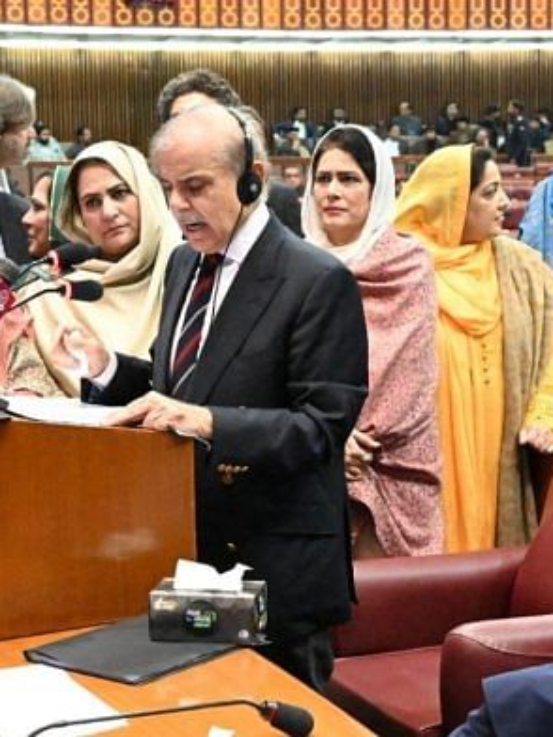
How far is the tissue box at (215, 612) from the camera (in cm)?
193.7
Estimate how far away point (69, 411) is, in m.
2.00
